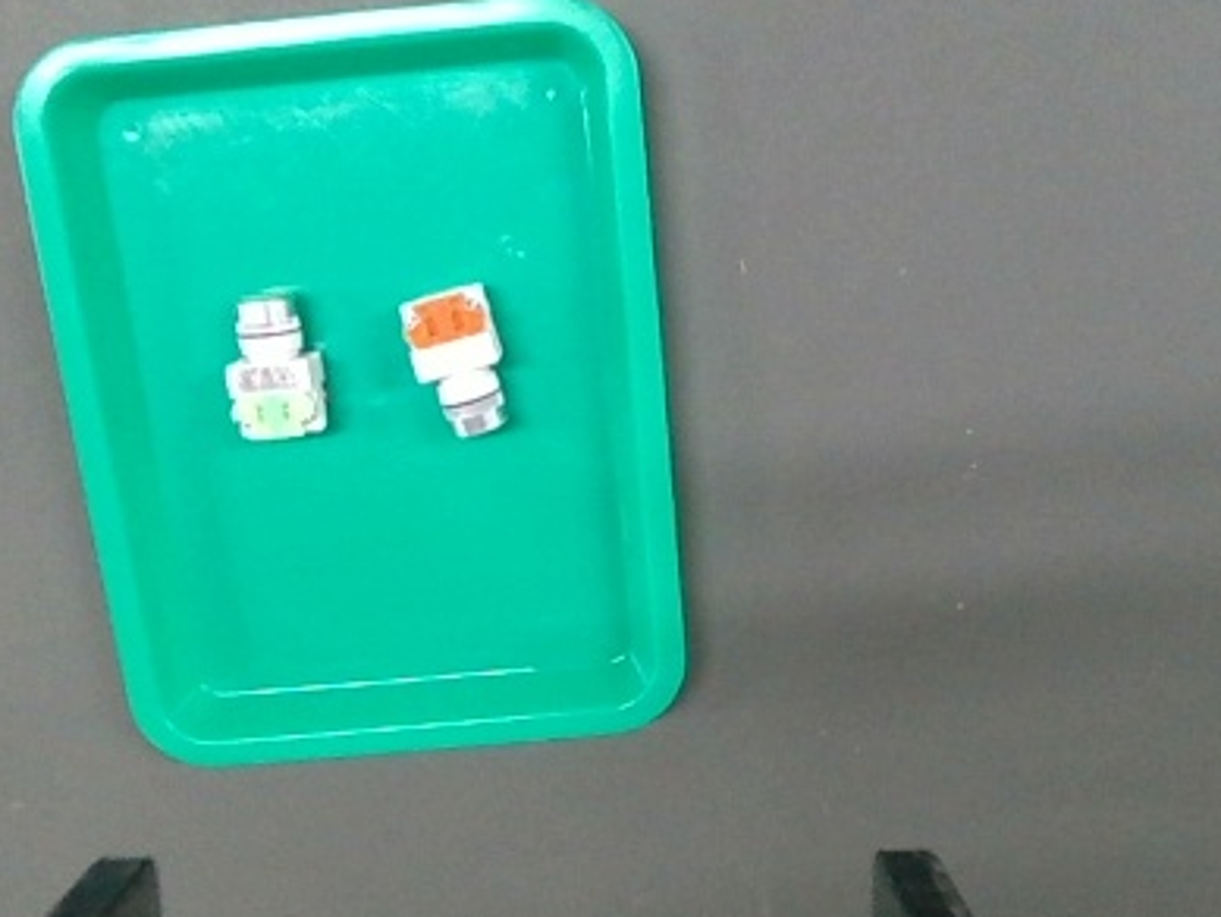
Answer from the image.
Input: Can I get the width of the green tray?
Output: Roughly 26.2 cm.
